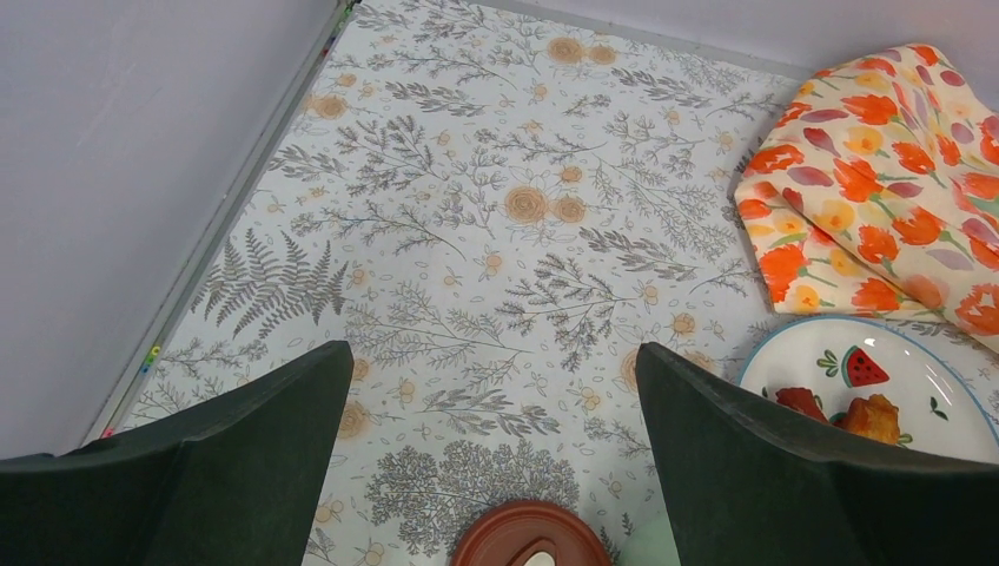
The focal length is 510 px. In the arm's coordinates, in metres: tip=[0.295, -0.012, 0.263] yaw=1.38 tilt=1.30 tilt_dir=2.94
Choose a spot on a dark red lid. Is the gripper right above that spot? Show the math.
Dark red lid: pixel (529, 527)
Spot straight below the gripper: (486, 453)
Offset right in the image ≈ 0.030 m
Offset up in the image ≈ -0.050 m
Image right, in the arm's axes = (cos(yaw), sin(yaw)) = (cos(1.38), sin(1.38)) = (0.190, 0.982)
Image up, in the arm's axes = (-sin(yaw), cos(yaw)) = (-0.982, 0.190)
Move = offset right × image right + offset up × image up = 0.030 × (0.190, 0.982) + (-0.050) × (-0.982, 0.190) = (0.055, 0.020) m
Target = tip + move = (0.295, -0.012) + (0.055, 0.020) = (0.350, 0.008) m
Distance to move = √(0.055² + 0.020²) = 0.059 m
Lined up (within 0.02 m)? 0.059 ≥ 0.02, so no
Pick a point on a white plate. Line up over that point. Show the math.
White plate: pixel (795, 360)
Spot straight below the gripper: (486, 453)
Offset right in the image ≈ 0.251 m
Offset up in the image ≈ 0.073 m
Image right, in the arm's axes = (cos(yaw), sin(yaw)) = (cos(1.38), sin(1.38)) = (0.190, 0.982)
Image up, in the arm's axes = (-sin(yaw), cos(yaw)) = (-0.982, 0.190)
Move = offset right × image right + offset up × image up = 0.251 × (0.190, 0.982) + 0.073 × (-0.982, 0.190) = (-0.024, 0.260) m
Target = tip + move = (0.295, -0.012) + (-0.024, 0.260) = (0.271, 0.248) m
Distance to move = √((-0.024)² + 0.260²) = 0.261 m
Lined up before moving (within 0.02 m)? 0.261 ≥ 0.02, so no
